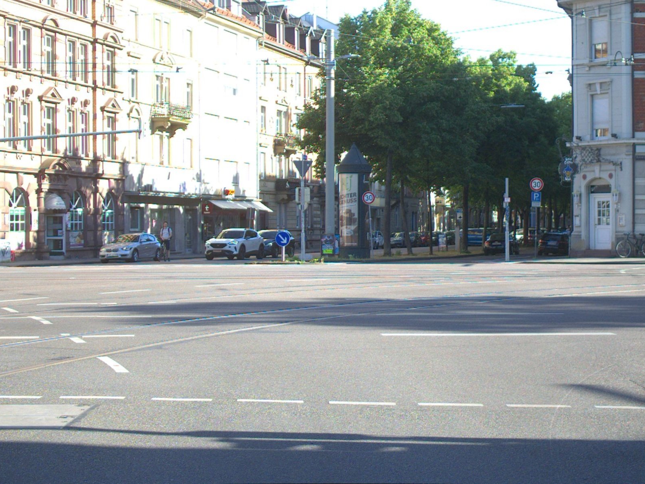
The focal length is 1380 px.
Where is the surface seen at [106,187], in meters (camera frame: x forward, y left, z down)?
(73.45, 11.48, -2.86)

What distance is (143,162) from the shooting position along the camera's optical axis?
77.4 meters

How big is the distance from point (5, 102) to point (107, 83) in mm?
10990

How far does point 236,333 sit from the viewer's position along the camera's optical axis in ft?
55.5

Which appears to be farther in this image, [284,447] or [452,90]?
[452,90]

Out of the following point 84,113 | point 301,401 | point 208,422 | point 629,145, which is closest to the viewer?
point 208,422

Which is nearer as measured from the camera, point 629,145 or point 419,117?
point 629,145

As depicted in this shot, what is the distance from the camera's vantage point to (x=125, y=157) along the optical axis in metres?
75.2

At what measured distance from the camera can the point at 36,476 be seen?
25.5 feet

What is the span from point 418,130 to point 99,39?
17.6 metres

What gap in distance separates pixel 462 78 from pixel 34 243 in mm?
22526

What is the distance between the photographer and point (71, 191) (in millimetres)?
69727

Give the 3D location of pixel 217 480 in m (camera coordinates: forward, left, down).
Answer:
(7.82, 0.59, 1.34)

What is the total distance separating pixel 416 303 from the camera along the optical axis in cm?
2288

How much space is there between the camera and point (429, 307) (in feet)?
70.8

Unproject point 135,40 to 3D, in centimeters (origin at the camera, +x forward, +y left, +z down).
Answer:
(7659, 1037, -1108)

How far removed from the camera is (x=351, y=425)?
986 cm

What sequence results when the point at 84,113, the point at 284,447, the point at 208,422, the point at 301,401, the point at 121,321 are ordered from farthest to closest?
the point at 84,113 → the point at 121,321 → the point at 301,401 → the point at 208,422 → the point at 284,447

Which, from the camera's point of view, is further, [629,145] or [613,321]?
[629,145]

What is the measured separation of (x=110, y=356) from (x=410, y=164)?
60796 millimetres

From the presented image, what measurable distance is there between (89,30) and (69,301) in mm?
50290

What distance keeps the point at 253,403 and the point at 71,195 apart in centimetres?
5922

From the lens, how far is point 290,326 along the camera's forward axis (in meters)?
18.0
